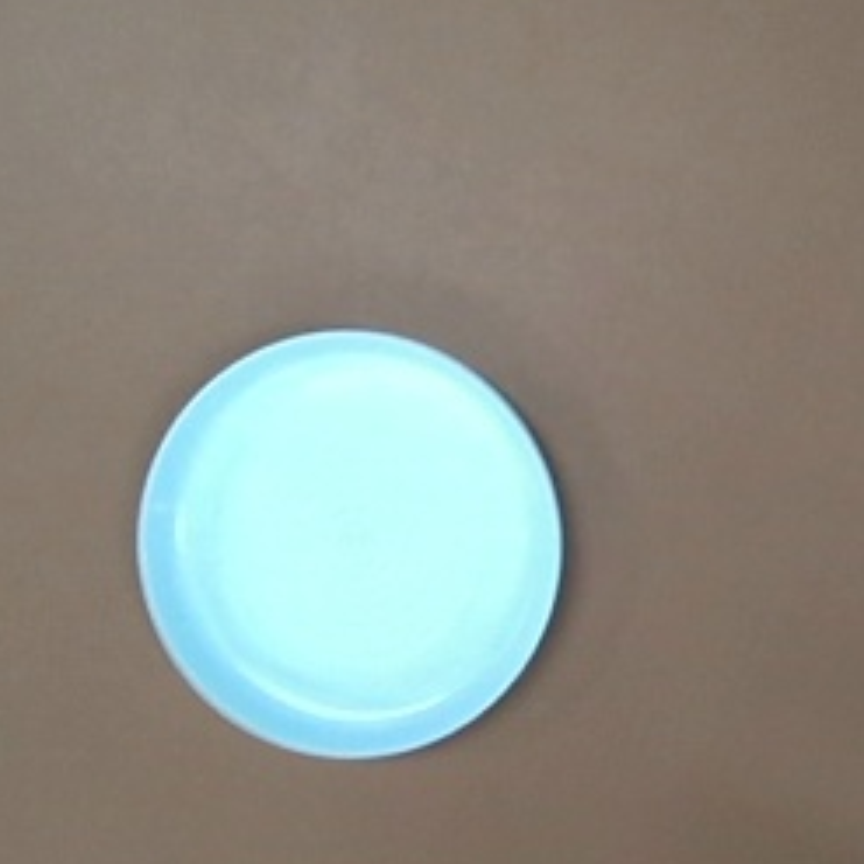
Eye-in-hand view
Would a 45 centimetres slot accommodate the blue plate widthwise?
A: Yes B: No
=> A
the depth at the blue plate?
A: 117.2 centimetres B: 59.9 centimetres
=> B
